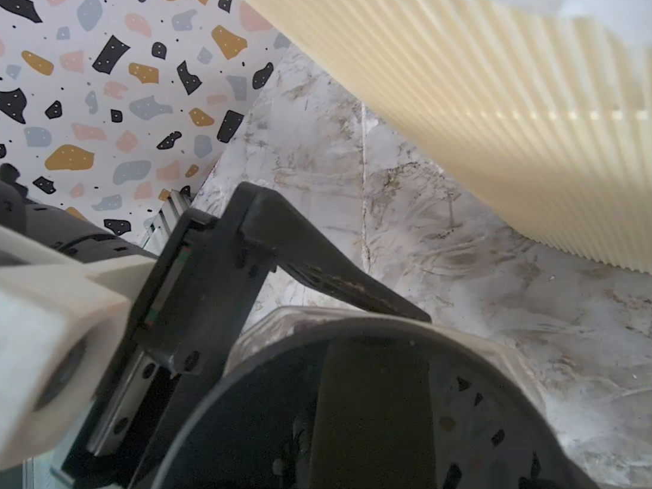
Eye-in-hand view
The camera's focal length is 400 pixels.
Depth-wise, the surface at <596, 213> or the surface at <455, 208>: which comes first? The surface at <596, 213> is closer.
how far away is the surface at <297, 142> from the camera in this shot
[inches] The camera is 21.1 inches from the surface at <297, 142>.
Can you estimate how far the surface at <455, 208> is from the surface at <103, 34>? [inches] 21.5 inches or so.
How far does the camera sit from the surface at <103, 34>? [inches] Somewhere near 23.5 inches.
Tell me the distance from the viewpoint to the surface at <98, 206>. [inches] Approximately 27.9 inches.
Checking: how far is the surface at <606, 82> from my camera right now? [inches] Approximately 3.4 inches.
What depth does the camera see the surface at <365, 142> at? [inches] Close to 17.7 inches.
Measure the surface at <98, 206> to the surface at <297, 142>, straight line. [inches] ~15.2 inches
